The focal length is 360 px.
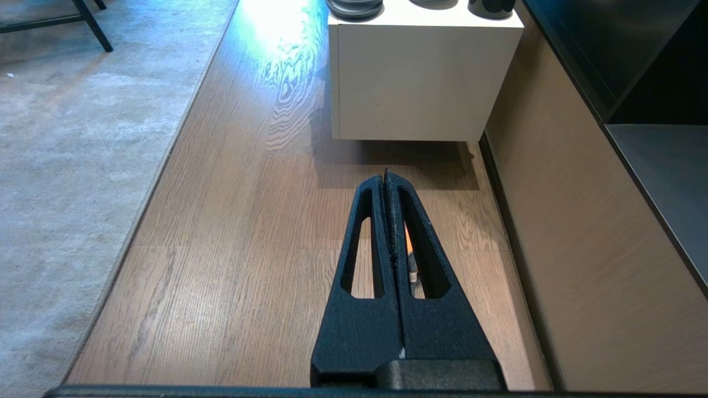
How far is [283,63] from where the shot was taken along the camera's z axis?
1.312 m

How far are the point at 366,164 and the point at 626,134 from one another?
609 mm

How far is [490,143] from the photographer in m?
0.973

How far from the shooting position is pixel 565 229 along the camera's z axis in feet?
2.101

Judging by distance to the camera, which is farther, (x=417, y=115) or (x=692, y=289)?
(x=417, y=115)

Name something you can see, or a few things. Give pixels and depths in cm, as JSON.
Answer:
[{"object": "floor", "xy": [249, 220], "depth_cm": 88.6}]

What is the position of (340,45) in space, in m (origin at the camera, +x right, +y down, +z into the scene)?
(-0.028, -0.301, 0.717)

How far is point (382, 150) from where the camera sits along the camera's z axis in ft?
3.448

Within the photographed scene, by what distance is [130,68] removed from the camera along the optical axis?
4.164 ft

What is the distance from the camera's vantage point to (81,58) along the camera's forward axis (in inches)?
51.24

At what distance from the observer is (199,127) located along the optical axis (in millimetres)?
1090

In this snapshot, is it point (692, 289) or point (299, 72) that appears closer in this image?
point (692, 289)

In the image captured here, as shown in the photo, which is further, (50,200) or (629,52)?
(50,200)

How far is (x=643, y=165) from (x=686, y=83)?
141 millimetres

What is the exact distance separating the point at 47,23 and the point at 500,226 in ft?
5.217

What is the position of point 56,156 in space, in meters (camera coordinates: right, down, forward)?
(-0.840, -0.105, 0.999)

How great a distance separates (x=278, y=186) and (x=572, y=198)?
676 millimetres

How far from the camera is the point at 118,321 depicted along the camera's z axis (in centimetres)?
72.9
